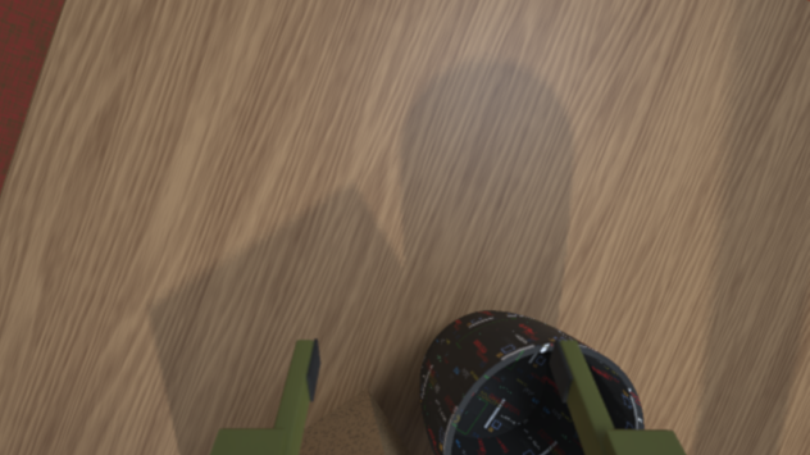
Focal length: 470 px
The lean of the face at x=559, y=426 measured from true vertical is 7°.
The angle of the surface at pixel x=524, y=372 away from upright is 90°.
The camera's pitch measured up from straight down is 13°.
